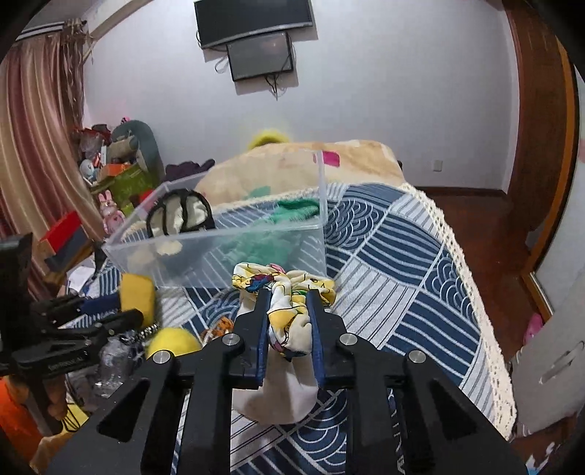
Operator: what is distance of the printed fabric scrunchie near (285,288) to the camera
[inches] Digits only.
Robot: 4.7
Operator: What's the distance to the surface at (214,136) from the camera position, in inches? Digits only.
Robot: 57.0
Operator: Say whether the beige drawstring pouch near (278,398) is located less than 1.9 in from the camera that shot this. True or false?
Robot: False.
